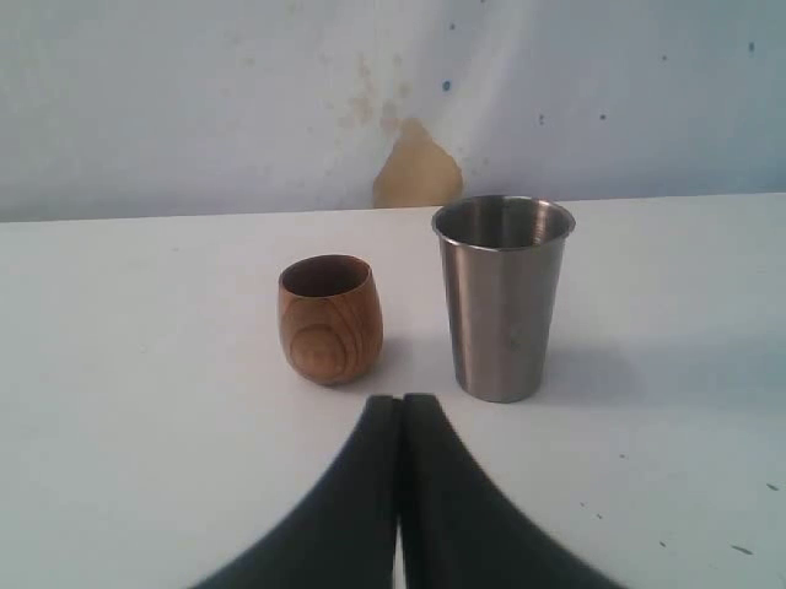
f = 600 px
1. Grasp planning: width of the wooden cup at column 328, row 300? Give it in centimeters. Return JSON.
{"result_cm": 6.7}
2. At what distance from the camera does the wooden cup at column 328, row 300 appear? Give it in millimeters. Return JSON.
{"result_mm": 378}
